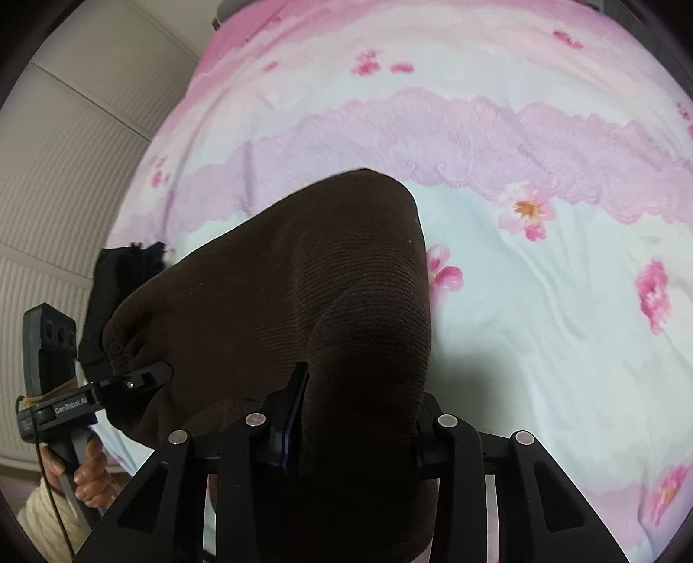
Operator: Looking at this photo, would you say the bedsheet near column 542, row 329 is nearer to the camera than the surface at column 202, row 221? Answer yes or no.
Robot: yes
Operator: For my depth test, please say which of the surface at column 190, row 175 and the surface at column 412, row 421 is the farther object.
Robot: the surface at column 190, row 175
Operator: Please tell me whether the surface at column 439, row 338 or the surface at column 430, row 400 is farther from the camera.
Robot: the surface at column 439, row 338
